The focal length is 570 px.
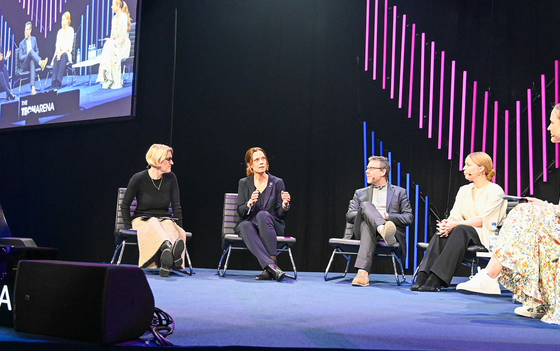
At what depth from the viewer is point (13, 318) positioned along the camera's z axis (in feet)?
5.74

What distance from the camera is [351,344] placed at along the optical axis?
5.63ft

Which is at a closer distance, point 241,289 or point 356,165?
point 241,289

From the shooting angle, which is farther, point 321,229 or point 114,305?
point 321,229

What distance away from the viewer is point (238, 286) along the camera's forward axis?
4.02 m

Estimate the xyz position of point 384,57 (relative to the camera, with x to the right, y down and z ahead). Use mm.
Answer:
(1093, -1235, 6008)

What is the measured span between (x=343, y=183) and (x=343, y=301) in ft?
9.26

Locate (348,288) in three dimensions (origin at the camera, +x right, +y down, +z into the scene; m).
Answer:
(0.51, 0.85, 4.20)

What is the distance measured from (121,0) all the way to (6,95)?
2279 mm

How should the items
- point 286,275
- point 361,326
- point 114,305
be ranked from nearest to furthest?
point 114,305 → point 361,326 → point 286,275

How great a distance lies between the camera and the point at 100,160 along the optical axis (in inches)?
260

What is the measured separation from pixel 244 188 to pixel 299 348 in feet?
11.9

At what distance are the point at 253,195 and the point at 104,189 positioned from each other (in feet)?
7.72

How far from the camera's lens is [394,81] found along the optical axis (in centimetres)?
599

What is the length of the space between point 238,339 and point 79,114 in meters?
5.39

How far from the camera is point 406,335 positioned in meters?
1.98

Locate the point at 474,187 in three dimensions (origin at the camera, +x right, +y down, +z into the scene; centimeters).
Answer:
(158, 10, 458)

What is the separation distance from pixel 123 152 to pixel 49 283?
196 inches

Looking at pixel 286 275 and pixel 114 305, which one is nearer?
pixel 114 305

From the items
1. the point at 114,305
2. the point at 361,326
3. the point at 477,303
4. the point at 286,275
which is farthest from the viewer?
the point at 286,275

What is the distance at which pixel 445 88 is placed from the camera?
5818mm

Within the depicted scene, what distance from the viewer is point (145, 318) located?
1697mm

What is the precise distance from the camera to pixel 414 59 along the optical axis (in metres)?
5.95
